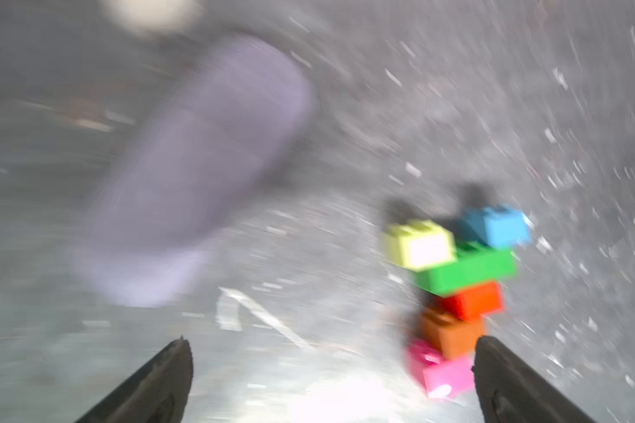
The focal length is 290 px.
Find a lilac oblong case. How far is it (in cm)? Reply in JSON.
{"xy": [195, 170], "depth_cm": 15.4}
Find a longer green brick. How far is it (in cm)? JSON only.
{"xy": [469, 272], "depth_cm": 19.3}
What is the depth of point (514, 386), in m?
0.076
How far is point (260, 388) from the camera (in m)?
0.189
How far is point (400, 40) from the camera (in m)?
0.230
